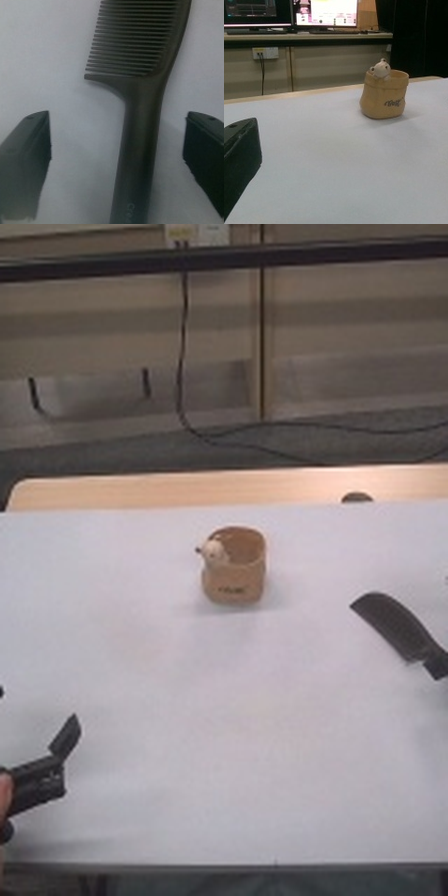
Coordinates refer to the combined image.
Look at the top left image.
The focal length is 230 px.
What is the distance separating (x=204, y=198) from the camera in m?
0.128

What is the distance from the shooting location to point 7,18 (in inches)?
5.91

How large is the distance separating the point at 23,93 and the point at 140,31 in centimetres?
8.1

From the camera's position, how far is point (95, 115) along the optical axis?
13.8 cm

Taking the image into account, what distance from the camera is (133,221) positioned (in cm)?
9.5

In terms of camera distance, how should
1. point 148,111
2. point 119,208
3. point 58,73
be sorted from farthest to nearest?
point 58,73, point 148,111, point 119,208

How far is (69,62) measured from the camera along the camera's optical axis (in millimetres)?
143

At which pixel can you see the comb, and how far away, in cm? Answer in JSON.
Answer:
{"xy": [143, 32], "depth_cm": 13.5}

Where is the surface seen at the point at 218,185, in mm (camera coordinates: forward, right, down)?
(77, 34, 24)

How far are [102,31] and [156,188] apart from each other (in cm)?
9.7

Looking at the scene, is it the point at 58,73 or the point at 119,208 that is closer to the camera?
the point at 119,208

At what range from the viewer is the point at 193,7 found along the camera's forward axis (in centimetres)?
13.6

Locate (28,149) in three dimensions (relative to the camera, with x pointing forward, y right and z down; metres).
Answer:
(0.071, -0.026, 0.012)

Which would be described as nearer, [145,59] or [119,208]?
[119,208]

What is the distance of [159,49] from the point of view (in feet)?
0.434

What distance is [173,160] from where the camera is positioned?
0.131m

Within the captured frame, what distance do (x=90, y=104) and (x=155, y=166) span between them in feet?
0.170

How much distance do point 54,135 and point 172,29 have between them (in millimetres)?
92
